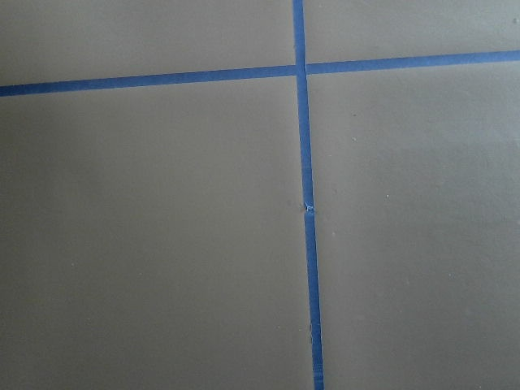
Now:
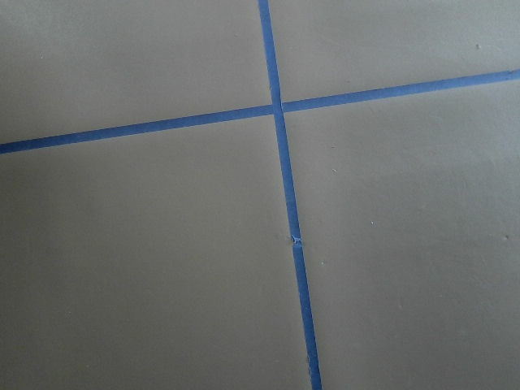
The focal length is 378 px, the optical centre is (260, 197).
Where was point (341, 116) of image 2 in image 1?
[366, 83]
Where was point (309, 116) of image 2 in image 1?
[333, 80]
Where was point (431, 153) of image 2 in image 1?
[454, 129]
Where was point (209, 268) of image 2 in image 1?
[217, 230]
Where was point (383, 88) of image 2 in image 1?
[412, 57]
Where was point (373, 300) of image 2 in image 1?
[381, 274]
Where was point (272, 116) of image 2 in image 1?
[294, 77]
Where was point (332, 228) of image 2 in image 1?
[347, 199]
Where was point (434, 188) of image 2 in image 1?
[454, 165]
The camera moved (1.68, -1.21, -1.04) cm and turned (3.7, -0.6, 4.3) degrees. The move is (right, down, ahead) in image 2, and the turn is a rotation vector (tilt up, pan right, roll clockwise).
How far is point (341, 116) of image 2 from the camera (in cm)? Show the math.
Same point in image 1: (366, 83)
Lens distortion: small
Without the rotation = (366, 83) rotated by (-3.7, 0.6, -4.3) degrees = (361, 101)
Parallax in x = 361 - 341 = 20 px
Pixels from centre = 361 - 260 = 101 px
Depth = (focal length * move right - pixels from centre * move ahead) / parallax = (378 * 1.68 - 101 * (-1.04)) / 20 = (635.04 - (-105.04)) / 20 = 740.08 / 20 = 37.0 cm
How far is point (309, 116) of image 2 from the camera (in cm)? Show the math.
Same point in image 1: (333, 80)
Lens distortion: small
Without the rotation = (333, 80) rotated by (-3.7, 0.6, -4.3) degrees = (328, 101)
Parallax in x = 328 - 309 = 19 px
Pixels from centre = 328 - 260 = 68 px
Depth = (focal length * move right - pixels from centre * move ahead) / parallax = (378 * 1.68 - 68 * (-1.04)) / 19 = (635.04 - (-70.72)) / 19 = 705.76 / 19 = 37.1 cm
